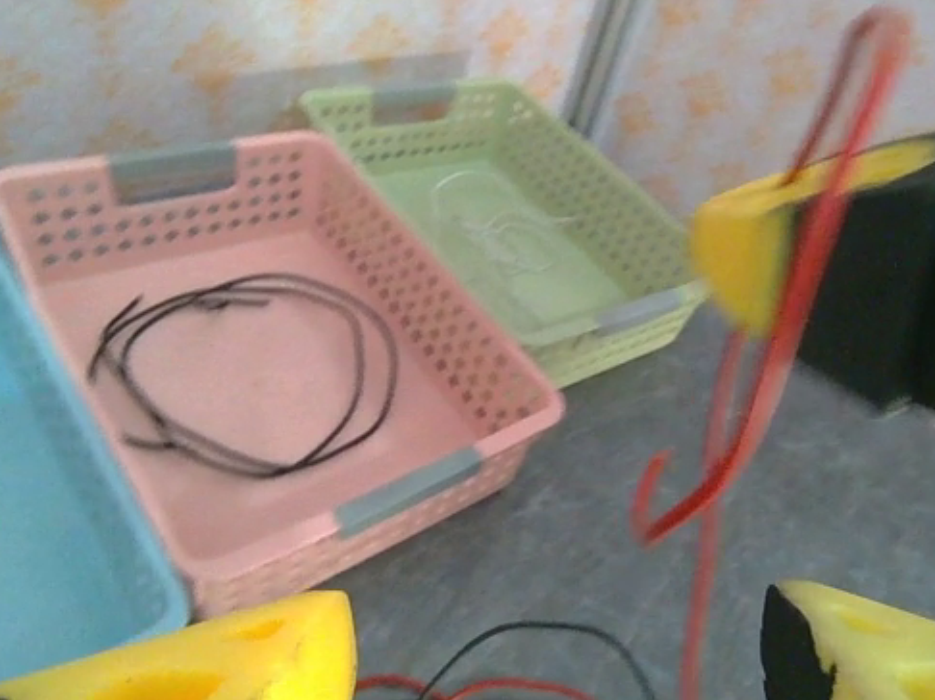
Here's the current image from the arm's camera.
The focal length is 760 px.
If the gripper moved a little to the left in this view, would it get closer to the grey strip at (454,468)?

Yes.

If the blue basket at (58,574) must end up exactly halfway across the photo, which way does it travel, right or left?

Right.

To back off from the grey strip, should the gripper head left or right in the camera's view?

Right.

